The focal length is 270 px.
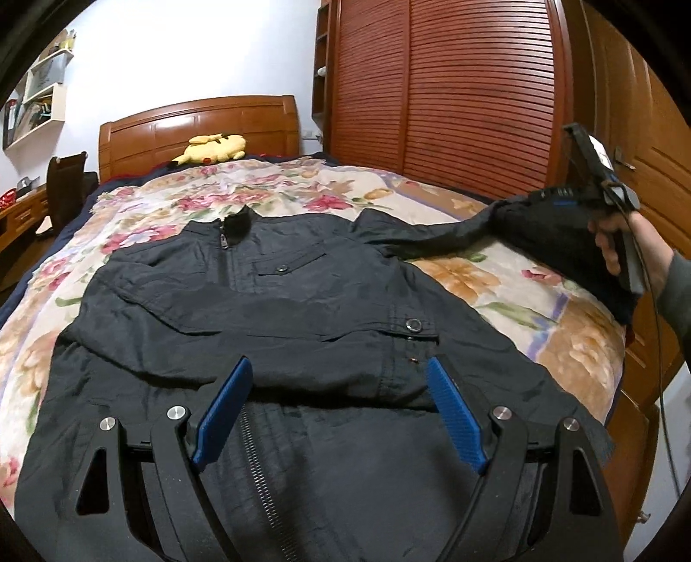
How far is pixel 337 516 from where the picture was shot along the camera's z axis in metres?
0.109

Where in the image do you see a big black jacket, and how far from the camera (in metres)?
(276, 328), 0.252 metres

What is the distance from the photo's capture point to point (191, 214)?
0.638 meters

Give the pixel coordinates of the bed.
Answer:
(574,346)

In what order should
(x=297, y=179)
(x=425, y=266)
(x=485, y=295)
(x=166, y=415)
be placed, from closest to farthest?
(x=166, y=415), (x=485, y=295), (x=425, y=266), (x=297, y=179)

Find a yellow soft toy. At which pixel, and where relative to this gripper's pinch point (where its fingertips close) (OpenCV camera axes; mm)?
[214,146], offset (-711, -846, 1097)

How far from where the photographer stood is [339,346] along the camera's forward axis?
21.5 cm

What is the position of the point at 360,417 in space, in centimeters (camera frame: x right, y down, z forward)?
(1.4, 8.8, 17.2)

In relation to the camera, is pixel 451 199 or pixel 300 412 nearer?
pixel 300 412

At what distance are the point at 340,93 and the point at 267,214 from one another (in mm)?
1162

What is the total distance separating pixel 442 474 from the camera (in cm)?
13.1

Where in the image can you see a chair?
[64,194]

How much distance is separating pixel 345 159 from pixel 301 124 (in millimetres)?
609

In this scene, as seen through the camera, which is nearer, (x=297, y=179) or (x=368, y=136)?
(x=297, y=179)

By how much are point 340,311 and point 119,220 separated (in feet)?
2.620

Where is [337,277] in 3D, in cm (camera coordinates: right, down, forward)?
(-0.4, -1.8, 34.1)

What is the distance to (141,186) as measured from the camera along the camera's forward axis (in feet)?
3.279

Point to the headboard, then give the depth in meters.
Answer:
(202, 126), 1.258 meters

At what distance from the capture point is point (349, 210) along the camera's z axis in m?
0.618

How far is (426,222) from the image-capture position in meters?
0.575

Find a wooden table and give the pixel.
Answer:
(21, 212)

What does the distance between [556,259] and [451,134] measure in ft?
2.035

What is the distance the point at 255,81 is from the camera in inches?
52.13
